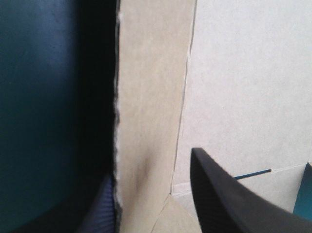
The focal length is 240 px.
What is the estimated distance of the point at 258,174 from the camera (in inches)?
9.76

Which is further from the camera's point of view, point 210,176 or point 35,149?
point 35,149

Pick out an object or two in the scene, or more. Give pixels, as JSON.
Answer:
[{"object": "wall", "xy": [147, 97]}]

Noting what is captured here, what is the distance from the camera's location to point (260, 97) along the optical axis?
0.221 m

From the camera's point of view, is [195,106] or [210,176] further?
[195,106]

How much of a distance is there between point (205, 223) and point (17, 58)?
125 millimetres

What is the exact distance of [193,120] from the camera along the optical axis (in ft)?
0.643

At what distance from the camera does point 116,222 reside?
0.098 m

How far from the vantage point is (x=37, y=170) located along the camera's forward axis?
15.3cm

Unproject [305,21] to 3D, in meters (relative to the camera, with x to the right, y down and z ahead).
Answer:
(0.138, -0.076, 0.221)

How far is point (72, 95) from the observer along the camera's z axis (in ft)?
0.491

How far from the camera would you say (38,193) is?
0.157 meters

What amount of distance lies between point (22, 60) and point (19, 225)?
0.346 feet

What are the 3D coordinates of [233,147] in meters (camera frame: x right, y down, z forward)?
(0.073, 0.039, 0.223)

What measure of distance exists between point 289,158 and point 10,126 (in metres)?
0.263

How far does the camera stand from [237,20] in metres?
0.189

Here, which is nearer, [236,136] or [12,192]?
[12,192]

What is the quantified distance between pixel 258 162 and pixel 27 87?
0.709 feet
